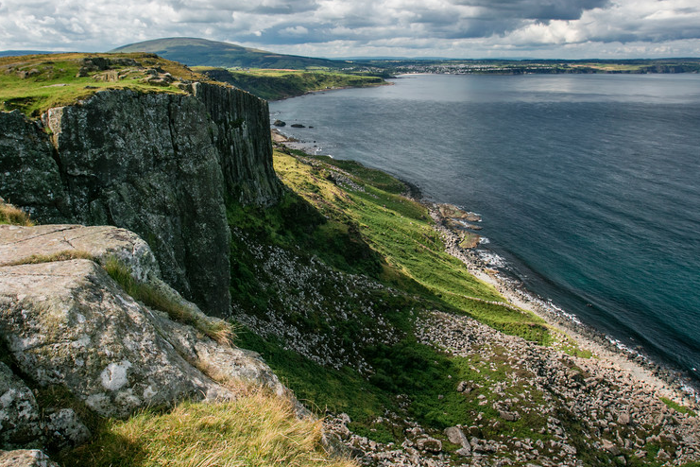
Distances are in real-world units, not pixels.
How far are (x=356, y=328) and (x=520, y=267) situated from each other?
38.3 m

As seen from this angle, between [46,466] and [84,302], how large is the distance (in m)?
2.87

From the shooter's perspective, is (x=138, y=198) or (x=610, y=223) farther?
(x=610, y=223)

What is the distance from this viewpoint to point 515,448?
3244 centimetres

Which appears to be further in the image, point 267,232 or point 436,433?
point 267,232

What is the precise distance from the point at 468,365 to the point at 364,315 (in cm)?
982

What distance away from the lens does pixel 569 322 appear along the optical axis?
188 ft

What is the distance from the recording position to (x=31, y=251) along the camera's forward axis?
9.52m

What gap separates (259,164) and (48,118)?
34.5 metres

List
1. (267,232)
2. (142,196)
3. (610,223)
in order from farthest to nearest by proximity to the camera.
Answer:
(610,223) → (267,232) → (142,196)

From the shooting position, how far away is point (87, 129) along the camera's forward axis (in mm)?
24446

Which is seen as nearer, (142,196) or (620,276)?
(142,196)

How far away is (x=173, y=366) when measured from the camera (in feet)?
26.6

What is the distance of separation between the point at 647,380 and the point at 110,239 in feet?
170

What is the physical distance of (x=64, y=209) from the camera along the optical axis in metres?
23.5

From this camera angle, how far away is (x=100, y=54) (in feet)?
164

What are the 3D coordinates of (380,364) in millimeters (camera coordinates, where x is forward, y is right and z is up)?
(38740, 2176, -10507)

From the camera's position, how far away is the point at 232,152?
5250 cm

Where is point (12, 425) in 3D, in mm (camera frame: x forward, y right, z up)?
(5911, -4534, -2565)

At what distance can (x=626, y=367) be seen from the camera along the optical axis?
49.9m

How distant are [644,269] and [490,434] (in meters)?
47.8

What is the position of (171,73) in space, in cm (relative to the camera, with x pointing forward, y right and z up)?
(4874, -1996, 1781)

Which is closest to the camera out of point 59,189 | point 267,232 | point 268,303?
point 59,189
